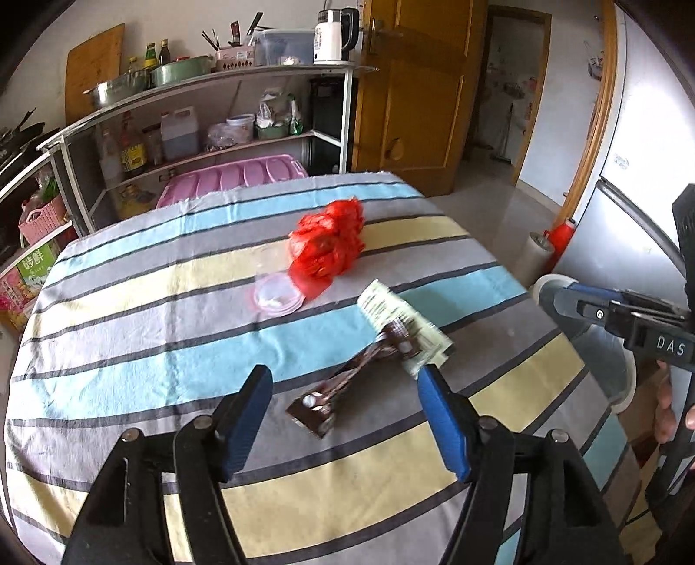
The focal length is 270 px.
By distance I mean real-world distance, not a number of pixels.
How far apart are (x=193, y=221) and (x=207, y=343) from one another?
0.619 ft

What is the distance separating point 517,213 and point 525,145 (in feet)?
2.95

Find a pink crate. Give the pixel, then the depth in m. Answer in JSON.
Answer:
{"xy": [235, 178], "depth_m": 0.822}

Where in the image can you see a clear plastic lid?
(278,296)

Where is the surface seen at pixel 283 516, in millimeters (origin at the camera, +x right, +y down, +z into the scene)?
(-32, 115, 104)

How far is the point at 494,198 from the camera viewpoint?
5.600 feet

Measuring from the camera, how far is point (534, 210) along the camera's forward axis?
1.72m

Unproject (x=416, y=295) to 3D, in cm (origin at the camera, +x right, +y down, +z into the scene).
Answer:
(6.1, -0.3, 22.0)

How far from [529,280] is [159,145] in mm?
1616

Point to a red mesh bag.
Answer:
(328,250)

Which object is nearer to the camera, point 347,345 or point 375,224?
point 347,345

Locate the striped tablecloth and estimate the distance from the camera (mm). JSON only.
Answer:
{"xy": [130, 313], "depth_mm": 184}

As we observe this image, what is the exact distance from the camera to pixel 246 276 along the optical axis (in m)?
0.23

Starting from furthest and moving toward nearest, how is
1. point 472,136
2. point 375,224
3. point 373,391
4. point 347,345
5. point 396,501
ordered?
point 472,136, point 375,224, point 347,345, point 373,391, point 396,501

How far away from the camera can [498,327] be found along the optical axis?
20.1 cm

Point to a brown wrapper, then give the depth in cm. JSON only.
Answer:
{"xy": [316, 412], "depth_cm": 14.1}

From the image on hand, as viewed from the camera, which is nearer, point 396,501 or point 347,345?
point 396,501

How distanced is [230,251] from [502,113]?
3.78m

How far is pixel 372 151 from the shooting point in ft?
3.65

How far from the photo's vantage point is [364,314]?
0.20m

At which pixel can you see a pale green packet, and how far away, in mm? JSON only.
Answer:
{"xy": [386, 306], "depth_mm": 189}

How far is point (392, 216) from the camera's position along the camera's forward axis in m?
0.31

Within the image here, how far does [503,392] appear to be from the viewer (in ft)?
0.53
